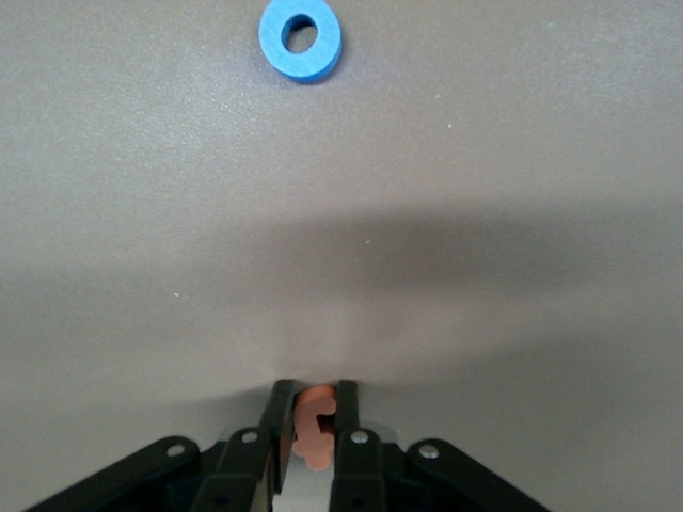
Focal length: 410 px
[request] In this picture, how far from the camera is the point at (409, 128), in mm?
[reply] 139 mm
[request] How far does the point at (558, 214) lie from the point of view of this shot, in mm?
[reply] 143 mm
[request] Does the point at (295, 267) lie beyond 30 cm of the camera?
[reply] no
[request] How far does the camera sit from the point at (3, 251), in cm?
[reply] 14.9 cm
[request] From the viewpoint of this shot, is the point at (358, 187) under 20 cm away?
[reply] yes
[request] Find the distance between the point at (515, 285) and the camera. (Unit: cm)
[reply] 14.8 cm
